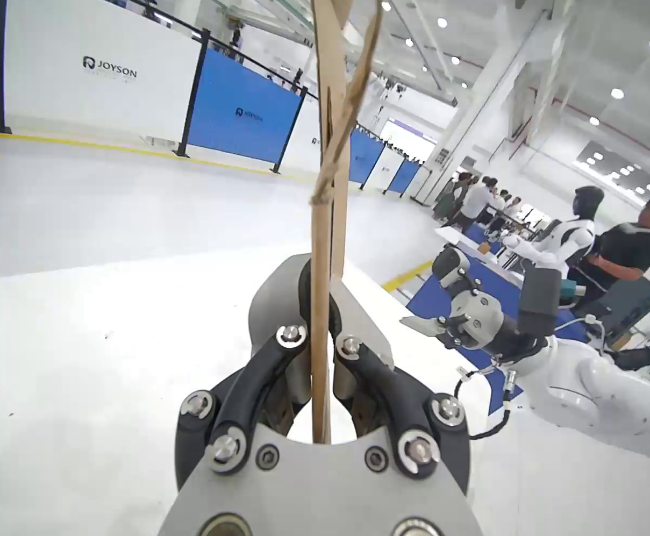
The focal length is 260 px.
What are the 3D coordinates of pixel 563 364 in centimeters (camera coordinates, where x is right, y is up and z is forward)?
(29.0, -11.7, 29.5)

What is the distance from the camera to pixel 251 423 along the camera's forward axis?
0.207 feet

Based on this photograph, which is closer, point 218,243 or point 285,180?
point 218,243

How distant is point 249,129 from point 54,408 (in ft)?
11.413

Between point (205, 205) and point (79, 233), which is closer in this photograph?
point (79, 233)

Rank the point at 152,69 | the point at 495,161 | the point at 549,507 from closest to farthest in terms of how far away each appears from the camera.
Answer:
1. the point at 549,507
2. the point at 152,69
3. the point at 495,161

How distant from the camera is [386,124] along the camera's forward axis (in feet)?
21.237

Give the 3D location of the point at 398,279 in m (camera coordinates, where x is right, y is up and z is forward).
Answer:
(0.768, -0.120, 2.718)

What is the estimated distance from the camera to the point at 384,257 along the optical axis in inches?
120.07

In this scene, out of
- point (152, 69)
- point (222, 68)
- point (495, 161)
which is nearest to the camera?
point (152, 69)

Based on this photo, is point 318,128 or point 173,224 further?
point 318,128

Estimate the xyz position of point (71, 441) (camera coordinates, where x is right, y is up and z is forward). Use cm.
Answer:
(-22.7, -15.4, 19.8)

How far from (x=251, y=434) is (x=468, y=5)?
21.965 feet

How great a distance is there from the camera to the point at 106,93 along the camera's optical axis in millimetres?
1929

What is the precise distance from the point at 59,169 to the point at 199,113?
1430 mm

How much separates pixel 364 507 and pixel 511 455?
2.009 m

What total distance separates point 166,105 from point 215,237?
155.0cm

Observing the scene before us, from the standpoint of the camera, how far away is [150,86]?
6.965ft

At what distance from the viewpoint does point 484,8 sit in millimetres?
4147

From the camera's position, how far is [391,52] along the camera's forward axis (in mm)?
6051

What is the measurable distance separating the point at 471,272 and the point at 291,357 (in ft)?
3.924

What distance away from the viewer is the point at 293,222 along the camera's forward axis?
104.66 inches

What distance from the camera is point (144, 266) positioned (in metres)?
0.402
